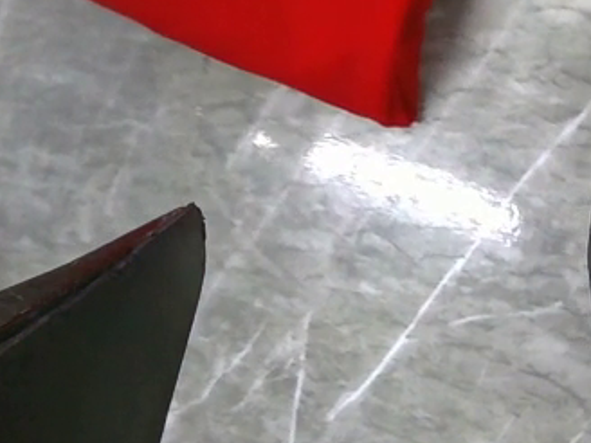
depth reading for the surface at (465, 65) = 25.5 centimetres
depth of the surface at (345, 364) = 31.3 centimetres
range the surface at (465, 65) to the surface at (80, 384) = 19.3 centimetres
the surface at (80, 384) vs the surface at (118, 0) nearer = the surface at (80, 384)
